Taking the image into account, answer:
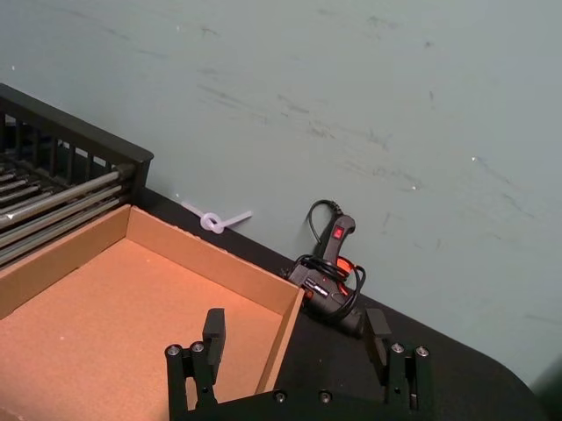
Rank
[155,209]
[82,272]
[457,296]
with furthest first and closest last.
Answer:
[155,209] > [457,296] > [82,272]

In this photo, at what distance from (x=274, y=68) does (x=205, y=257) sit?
0.213 meters

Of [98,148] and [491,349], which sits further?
[491,349]

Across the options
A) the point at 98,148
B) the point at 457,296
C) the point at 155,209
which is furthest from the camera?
the point at 155,209

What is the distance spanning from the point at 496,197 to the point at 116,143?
15.64 inches

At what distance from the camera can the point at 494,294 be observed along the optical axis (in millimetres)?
389

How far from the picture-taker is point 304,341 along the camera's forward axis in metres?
0.333

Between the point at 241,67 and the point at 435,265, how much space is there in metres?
0.313

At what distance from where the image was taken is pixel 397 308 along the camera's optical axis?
43.1 cm

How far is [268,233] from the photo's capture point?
0.445m

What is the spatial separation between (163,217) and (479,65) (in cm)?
37.7

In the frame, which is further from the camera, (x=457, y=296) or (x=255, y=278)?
(x=457, y=296)

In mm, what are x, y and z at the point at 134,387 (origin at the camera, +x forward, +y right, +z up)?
(238, -103, -119)

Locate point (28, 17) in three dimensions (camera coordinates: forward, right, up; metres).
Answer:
(0.445, -0.330, 0.257)

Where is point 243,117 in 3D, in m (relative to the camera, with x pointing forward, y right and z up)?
(0.400, -0.046, 0.114)

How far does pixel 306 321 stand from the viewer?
1.174 feet

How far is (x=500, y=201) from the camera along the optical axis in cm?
35.1

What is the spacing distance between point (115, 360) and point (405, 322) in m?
0.320

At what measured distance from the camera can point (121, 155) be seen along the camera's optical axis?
34.6 cm

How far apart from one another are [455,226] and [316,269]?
159 millimetres

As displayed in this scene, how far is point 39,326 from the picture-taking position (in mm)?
251

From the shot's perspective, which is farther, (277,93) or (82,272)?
(277,93)

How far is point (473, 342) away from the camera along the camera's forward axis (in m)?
0.419
